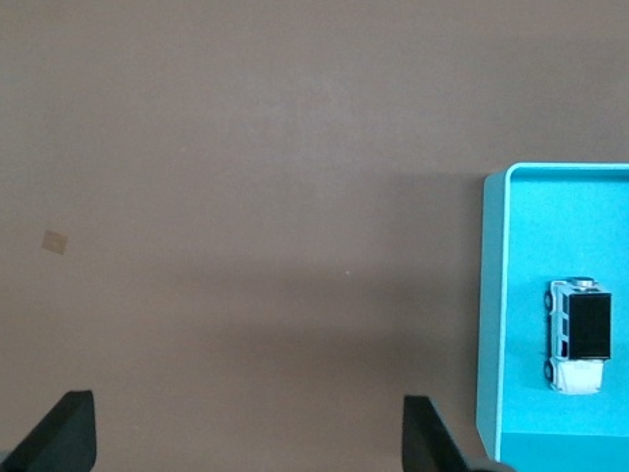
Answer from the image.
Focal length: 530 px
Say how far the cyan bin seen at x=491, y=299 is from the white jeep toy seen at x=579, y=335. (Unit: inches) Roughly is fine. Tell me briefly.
Around 4 inches.
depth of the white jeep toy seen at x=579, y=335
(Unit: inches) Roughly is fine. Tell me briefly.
Depth: 22 inches.
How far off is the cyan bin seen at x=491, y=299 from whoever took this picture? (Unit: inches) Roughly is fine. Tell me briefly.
Around 22 inches.
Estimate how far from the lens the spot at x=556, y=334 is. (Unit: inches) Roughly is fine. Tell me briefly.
Approximately 23 inches.
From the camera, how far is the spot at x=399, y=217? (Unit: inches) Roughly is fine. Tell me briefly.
24 inches.
